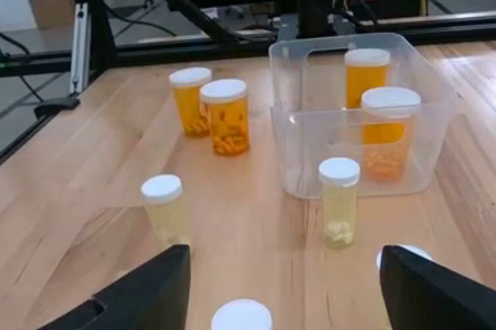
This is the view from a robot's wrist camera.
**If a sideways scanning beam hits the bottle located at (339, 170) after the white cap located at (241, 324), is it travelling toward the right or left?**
right

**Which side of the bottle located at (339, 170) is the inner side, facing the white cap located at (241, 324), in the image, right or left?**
left

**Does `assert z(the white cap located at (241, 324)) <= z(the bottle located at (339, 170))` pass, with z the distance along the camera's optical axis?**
yes

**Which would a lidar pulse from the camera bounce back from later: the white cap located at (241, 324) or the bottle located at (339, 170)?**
the bottle

